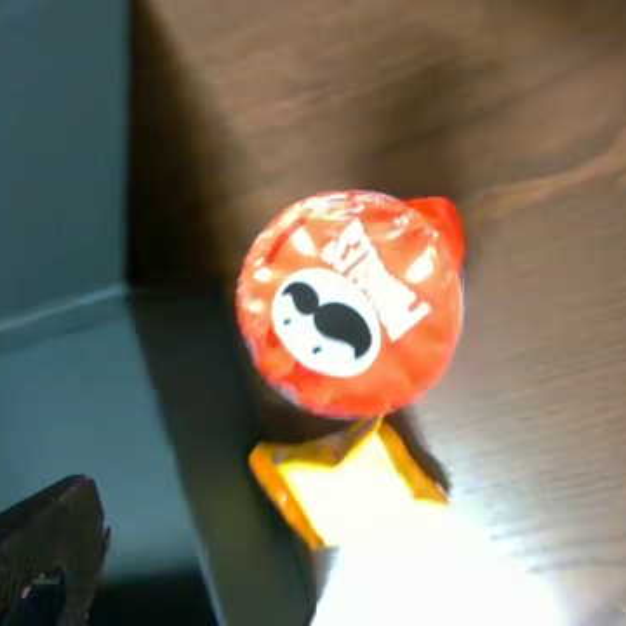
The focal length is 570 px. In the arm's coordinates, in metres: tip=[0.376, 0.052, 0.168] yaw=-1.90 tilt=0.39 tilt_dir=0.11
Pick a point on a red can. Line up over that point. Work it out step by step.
Red can: pixel (350, 305)
Going straight down, the gripper lands at: (415, 400)
Error right in the image ≈ -0.020 m
Error up in the image ≈ 0.030 m
Image right, in the arm's axes = (cos(yaw), sin(yaw)) = (cos(-1.90), sin(-1.90)) = (-0.323, -0.946)
Image up, in the arm's axes = (-sin(yaw), cos(yaw)) = (0.946, -0.323)
Move = error right × image right + error up × image up = -0.020 × (-0.323, -0.946) + 0.030 × (0.946, -0.323) = (0.035, 0.009) m
Target = tip + move = (0.376, 0.052) + (0.035, 0.009) = (0.411, 0.061) m
Length of the move = √(0.035² + 0.009²) = 0.036 m
Lined up before the move (within 0.02 m)? 0.036 ≥ 0.02, so no
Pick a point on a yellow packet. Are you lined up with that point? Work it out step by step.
Yellow packet: pixel (336, 479)
Going straight down, the gripper lands at: (415, 400)
Error right in the image ≈ -0.043 m
Error up in the image ≈ -0.056 m
Image right, in the arm's axes = (cos(yaw), sin(yaw)) = (cos(-1.90), sin(-1.90)) = (-0.323, -0.946)
Image up, in the arm's axes = (-sin(yaw), cos(yaw)) = (0.946, -0.323)
Move = error right × image right + error up × image up = -0.043 × (-0.323, -0.946) + (-0.056) × (0.946, -0.323) = (-0.039, 0.059) m
Target = tip + move = (0.376, 0.052) + (-0.039, 0.059) = (0.337, 0.111) m
Length of the move = √((-0.039)² + 0.059²) = 0.071 m
Lined up (within 0.02 m)? 0.071 ≥ 0.02, so no
